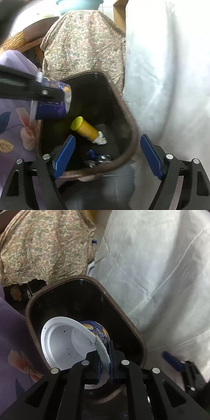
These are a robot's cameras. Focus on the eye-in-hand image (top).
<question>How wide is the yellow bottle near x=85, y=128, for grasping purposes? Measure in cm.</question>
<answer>About 6.0 cm.</answer>
